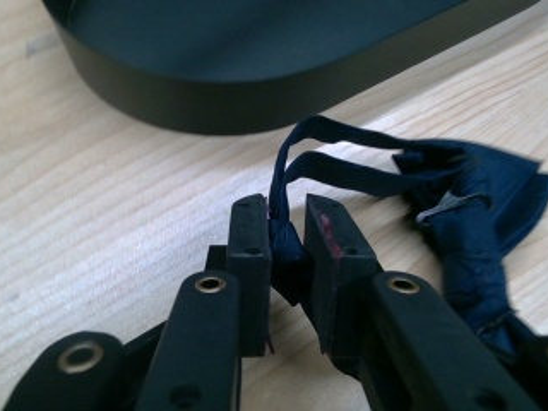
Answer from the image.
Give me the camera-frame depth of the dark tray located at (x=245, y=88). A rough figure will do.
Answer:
13 centimeters
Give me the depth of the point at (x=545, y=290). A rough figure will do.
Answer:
13 centimeters
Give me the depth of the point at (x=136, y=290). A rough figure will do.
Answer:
12 centimeters
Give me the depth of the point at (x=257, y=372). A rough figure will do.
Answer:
11 centimeters
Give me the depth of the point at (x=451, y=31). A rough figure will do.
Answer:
17 centimeters
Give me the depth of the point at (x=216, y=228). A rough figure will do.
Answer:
13 centimeters
